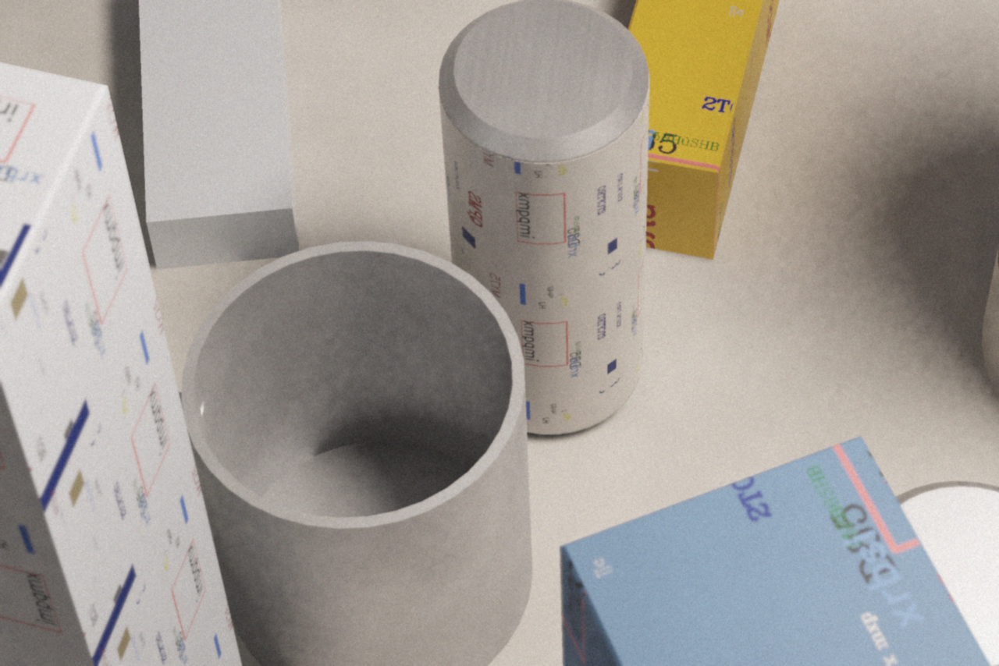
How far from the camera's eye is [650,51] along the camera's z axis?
80.8cm

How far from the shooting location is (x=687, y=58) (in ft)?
2.644

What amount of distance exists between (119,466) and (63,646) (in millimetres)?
41

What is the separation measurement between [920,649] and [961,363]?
301 millimetres

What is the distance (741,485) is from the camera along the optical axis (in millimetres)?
525

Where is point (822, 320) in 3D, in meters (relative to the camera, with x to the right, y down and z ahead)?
(0.094, -0.004, 0.805)

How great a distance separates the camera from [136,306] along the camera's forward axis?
0.539 meters

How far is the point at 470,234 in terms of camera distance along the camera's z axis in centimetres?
71.7

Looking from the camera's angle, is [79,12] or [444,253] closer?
[444,253]

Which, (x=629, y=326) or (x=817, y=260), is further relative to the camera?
(x=817, y=260)

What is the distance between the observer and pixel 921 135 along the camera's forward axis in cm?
84.3

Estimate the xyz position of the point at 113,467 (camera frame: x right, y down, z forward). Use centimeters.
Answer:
(-7.7, 2.7, 54.7)

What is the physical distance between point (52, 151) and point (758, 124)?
1.299ft

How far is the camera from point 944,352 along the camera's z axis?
0.797 m

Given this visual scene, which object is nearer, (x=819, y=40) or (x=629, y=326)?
(x=629, y=326)

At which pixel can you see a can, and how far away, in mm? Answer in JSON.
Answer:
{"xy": [553, 196], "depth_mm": 689}

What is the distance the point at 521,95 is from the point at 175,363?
0.558 ft

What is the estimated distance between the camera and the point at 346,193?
2.745 ft
